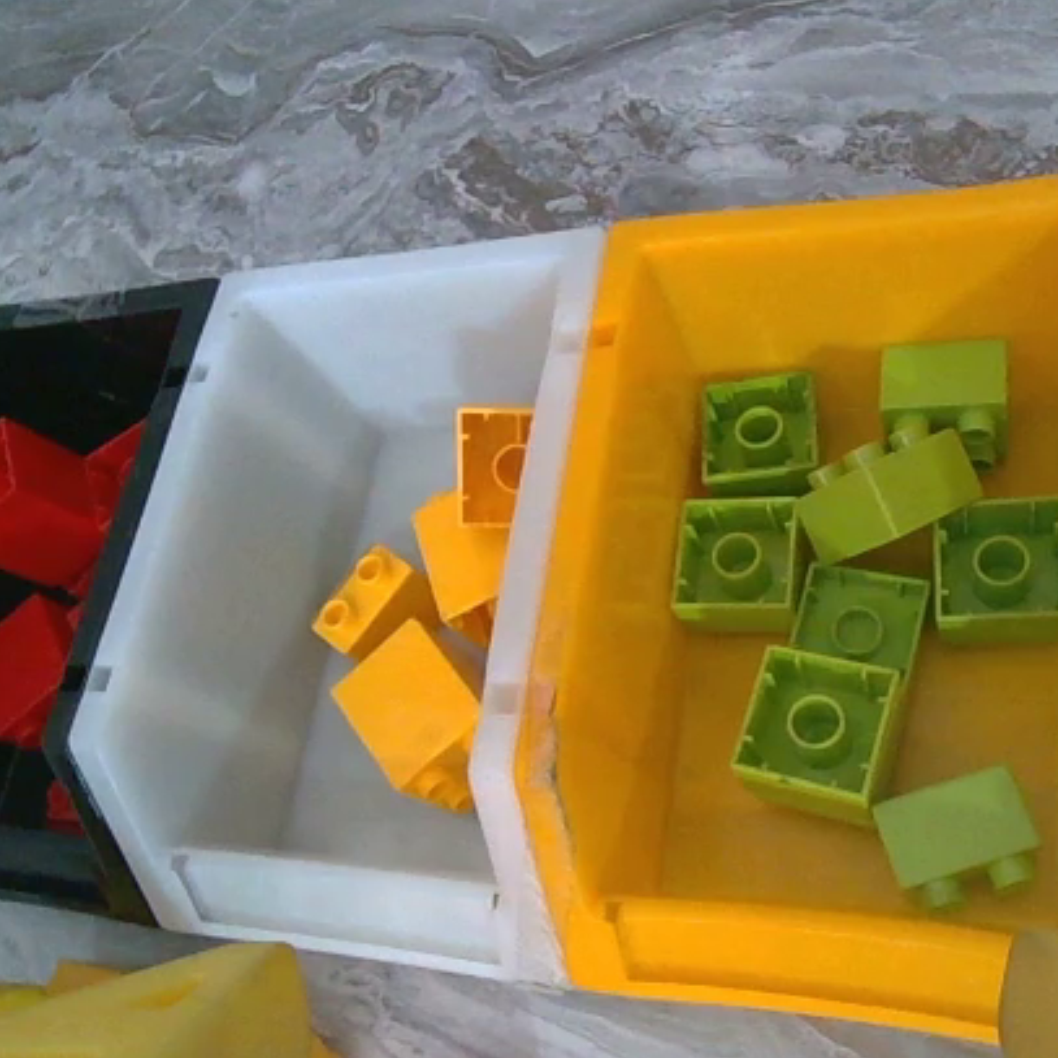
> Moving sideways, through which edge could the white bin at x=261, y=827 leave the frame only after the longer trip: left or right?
Right
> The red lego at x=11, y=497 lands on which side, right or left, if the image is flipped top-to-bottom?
Left
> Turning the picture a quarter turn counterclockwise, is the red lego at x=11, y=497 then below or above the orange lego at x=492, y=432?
Below
